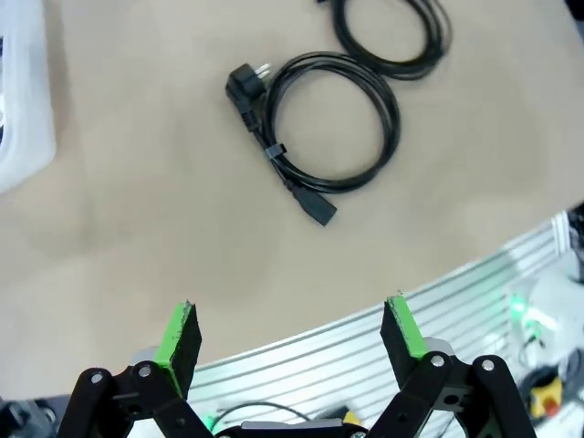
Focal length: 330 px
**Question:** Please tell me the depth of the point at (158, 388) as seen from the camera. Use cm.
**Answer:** 8.4

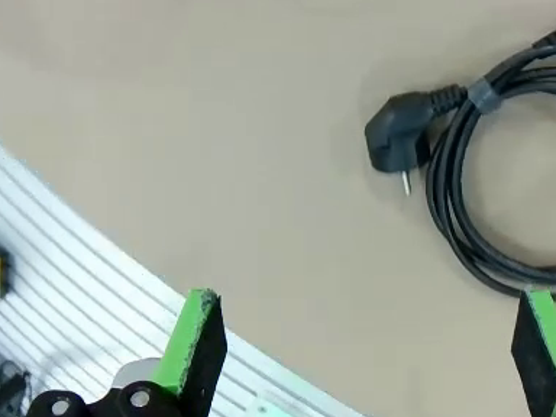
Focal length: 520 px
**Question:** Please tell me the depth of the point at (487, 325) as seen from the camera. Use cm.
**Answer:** 32.9

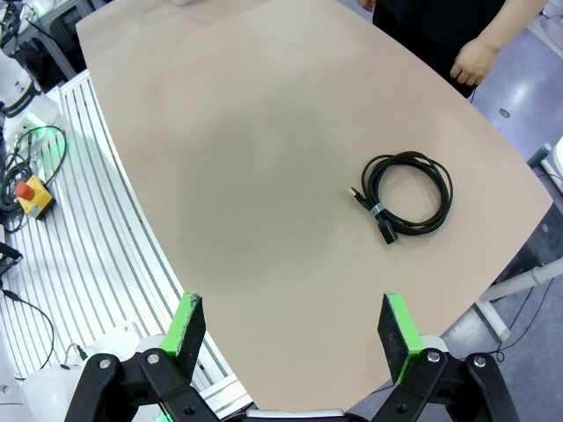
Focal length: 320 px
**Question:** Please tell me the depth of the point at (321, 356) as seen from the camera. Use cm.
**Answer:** 37.2

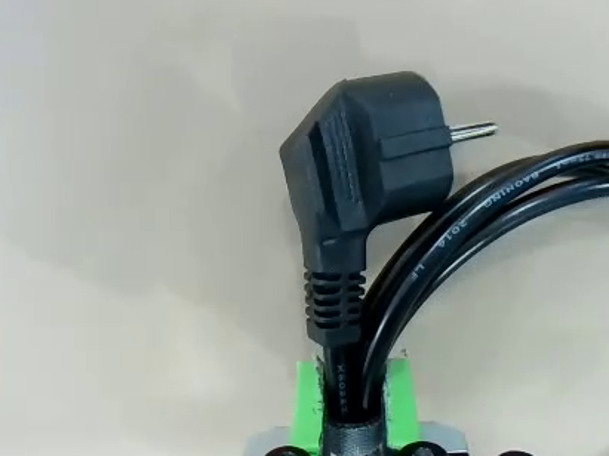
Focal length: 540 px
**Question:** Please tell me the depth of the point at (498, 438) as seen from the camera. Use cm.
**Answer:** 17.5

